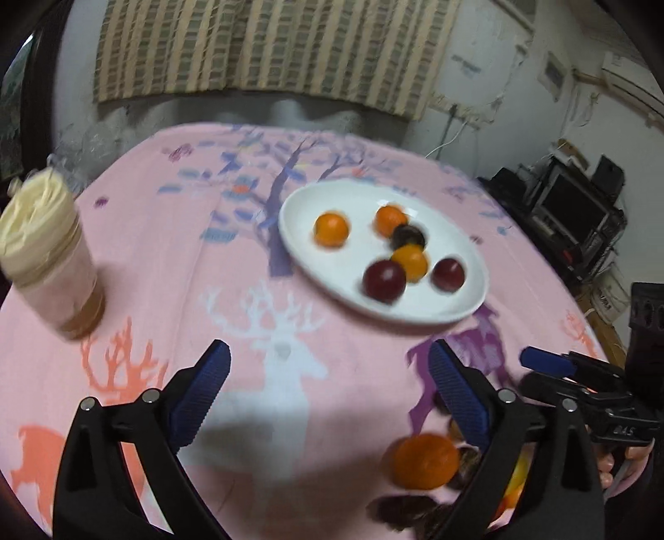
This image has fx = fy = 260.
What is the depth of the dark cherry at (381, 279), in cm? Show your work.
Physical size ≈ 3.7 cm
Opposite edges: (364, 272), (404, 288)
Size in the image = √((404 - 364)² + (288 - 272)²) = 43 px
Distance = focal length × physical size / size in the image = 260 × 3.7 / 43 = 22.4 cm
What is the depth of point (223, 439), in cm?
12.7
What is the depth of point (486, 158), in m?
1.118
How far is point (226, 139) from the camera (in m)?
0.457
